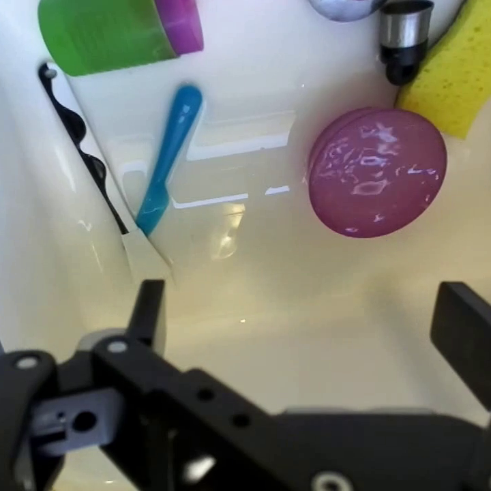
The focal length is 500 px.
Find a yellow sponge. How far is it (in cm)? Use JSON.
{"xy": [476, 64], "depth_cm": 41.2}
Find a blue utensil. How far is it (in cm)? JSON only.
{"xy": [170, 156], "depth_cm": 44.8}
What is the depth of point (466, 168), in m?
0.482
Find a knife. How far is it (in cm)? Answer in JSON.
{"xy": [82, 140], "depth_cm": 42.9}
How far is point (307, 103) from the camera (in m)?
0.435
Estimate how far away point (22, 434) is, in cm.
8.8
